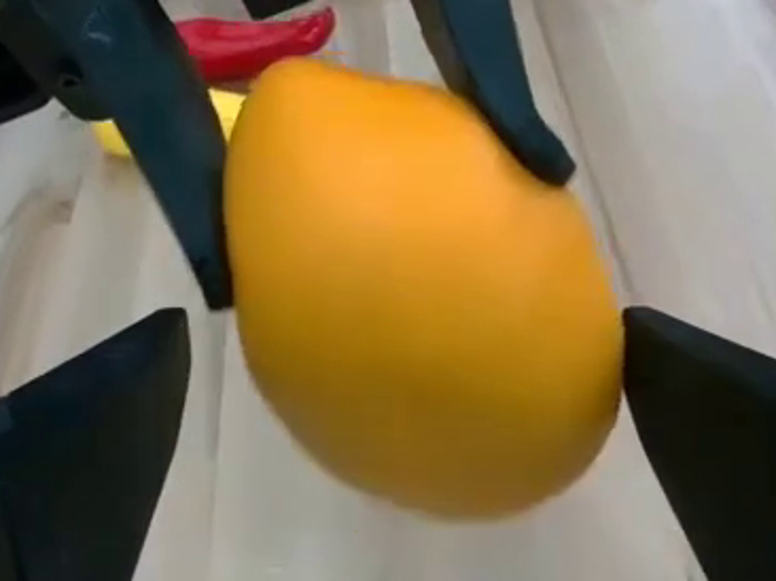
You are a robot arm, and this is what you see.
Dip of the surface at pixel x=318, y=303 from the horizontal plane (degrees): 50
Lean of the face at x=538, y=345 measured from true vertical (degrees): 38
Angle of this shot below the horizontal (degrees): 58
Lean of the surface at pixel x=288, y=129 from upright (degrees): 66
